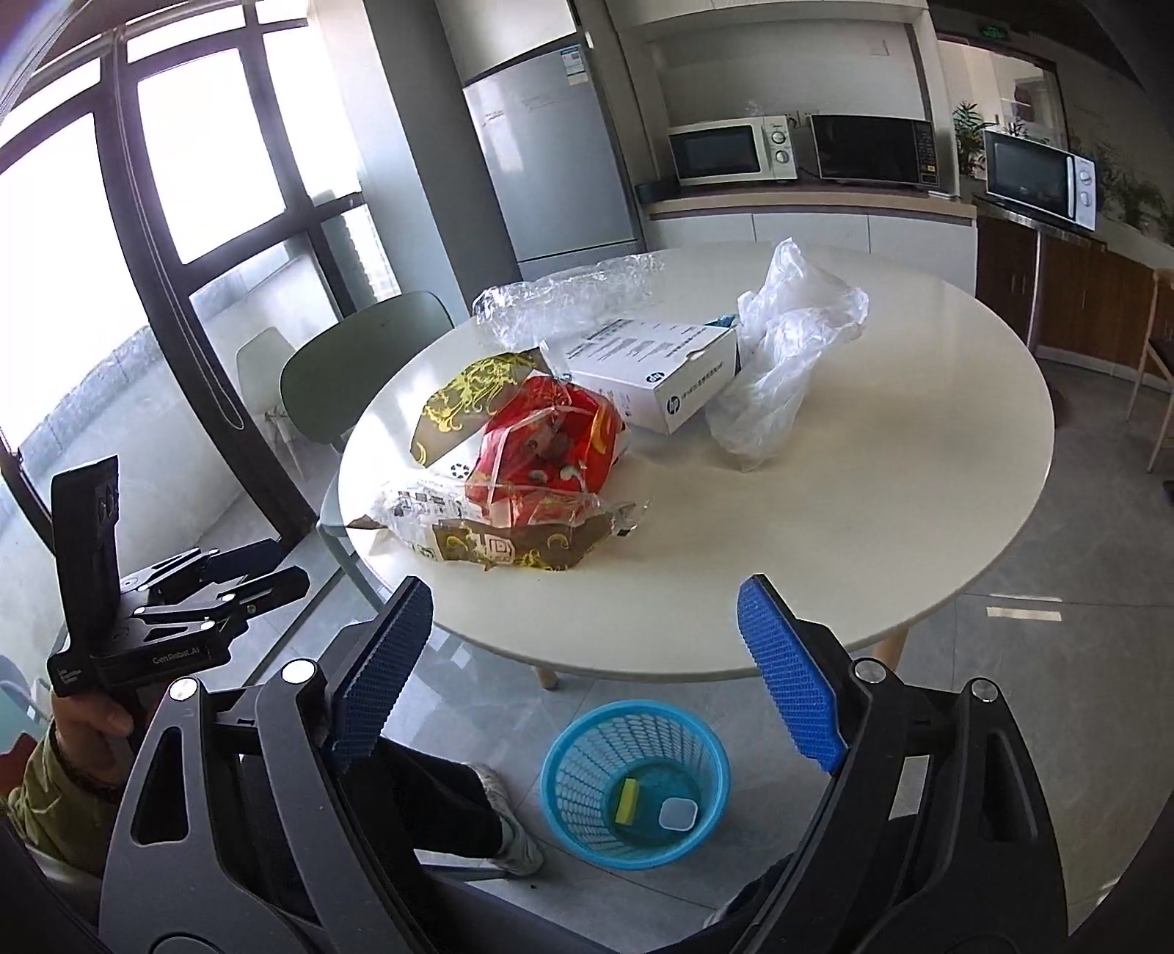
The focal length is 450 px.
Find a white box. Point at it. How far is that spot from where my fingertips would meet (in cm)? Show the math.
Where the fingertips would meet: at (589, 590), depth ≈ 12.9 cm
White box: at (652, 366), depth ≈ 25.2 cm
Forward = object depth - fingertip depth = 25.2 - 12.9 = 12.3 cm
Right of the fingertips ≈ 3.7 cm
Down from the fingertips ≈ -9.3 cm
Total distance = √(forward² + right² + down²) = √(12.3² + 3.7² + (-9.3)²) = 15.9 cm
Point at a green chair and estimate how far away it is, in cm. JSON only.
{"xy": [352, 374], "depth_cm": 105.3}
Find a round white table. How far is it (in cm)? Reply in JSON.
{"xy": [916, 439], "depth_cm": 23.9}
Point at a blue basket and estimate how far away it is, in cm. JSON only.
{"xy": [634, 781], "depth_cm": 63.6}
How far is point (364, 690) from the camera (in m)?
0.074
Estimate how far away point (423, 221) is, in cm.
152.3
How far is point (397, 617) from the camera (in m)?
0.093
